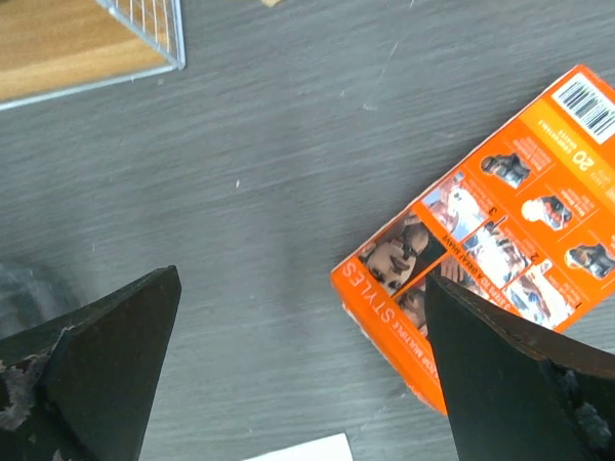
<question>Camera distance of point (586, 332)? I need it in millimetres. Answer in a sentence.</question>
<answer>In this image, the depth of point (586, 332) is roughly 244 mm.</answer>
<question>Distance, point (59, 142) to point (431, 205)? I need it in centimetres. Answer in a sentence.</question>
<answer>The distance separating point (59, 142) and point (431, 205) is roughly 26.0 cm.</answer>
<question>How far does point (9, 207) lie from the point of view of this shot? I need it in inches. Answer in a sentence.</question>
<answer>From the viewpoint of this photo, point (9, 207) is 12.6 in away.</answer>
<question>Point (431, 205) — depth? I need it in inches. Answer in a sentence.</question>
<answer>In this image, the depth of point (431, 205) is roughly 9.4 in.</answer>
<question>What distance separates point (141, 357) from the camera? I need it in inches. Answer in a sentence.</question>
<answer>From the viewpoint of this photo, point (141, 357) is 4.7 in away.</answer>
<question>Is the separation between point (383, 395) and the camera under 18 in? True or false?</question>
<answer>True</answer>
